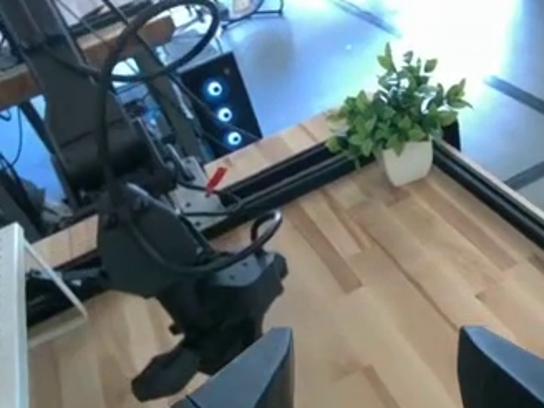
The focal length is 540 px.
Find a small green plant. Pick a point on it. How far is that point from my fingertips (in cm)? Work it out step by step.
Where the fingertips would meet: pixel (389, 354), depth ≈ 10.9 cm
Small green plant: pixel (393, 118), depth ≈ 63.2 cm
Ahead = object depth − fingertip depth = 63.2 − 10.9 = 52.3 cm
Right of the fingertips ≈ 5.6 cm
Down from the fingertips ≈ -18.7 cm
Total distance = √(ahead² + right² + down²) = √(52.3² + 5.6² + (-18.7)²) = 55.8 cm
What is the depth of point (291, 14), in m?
3.741
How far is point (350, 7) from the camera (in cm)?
355.9
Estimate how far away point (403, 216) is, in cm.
68.1
